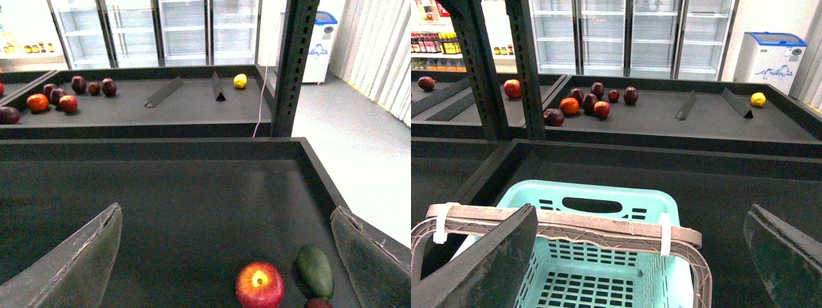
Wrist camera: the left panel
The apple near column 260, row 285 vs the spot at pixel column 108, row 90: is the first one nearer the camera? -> Yes.
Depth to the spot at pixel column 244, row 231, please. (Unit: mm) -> About 590 mm.
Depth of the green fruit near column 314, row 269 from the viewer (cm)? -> About 45.6 cm.
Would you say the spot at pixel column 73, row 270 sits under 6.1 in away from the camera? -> Yes.
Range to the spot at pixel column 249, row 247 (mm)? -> About 550 mm.
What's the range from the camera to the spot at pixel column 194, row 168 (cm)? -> About 79.9 cm.
